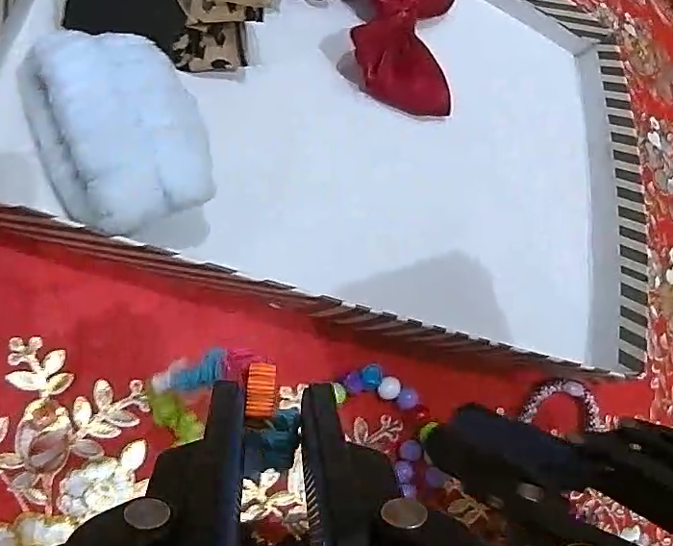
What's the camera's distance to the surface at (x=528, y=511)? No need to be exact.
about 17 centimetres
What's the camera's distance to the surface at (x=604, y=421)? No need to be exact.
about 31 centimetres
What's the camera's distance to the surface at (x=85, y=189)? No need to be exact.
about 19 centimetres
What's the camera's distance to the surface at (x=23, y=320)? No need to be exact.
about 19 centimetres
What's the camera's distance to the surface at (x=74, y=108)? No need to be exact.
about 18 centimetres
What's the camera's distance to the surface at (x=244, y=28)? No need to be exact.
about 24 centimetres
